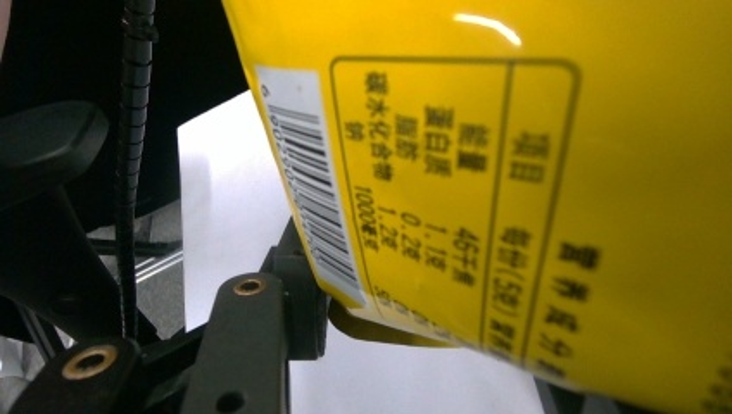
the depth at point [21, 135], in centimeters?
22 cm
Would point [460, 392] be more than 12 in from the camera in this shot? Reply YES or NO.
NO
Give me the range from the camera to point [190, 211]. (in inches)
11 in
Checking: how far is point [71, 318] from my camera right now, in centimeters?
28 cm
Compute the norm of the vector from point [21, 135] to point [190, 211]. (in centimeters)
11 cm
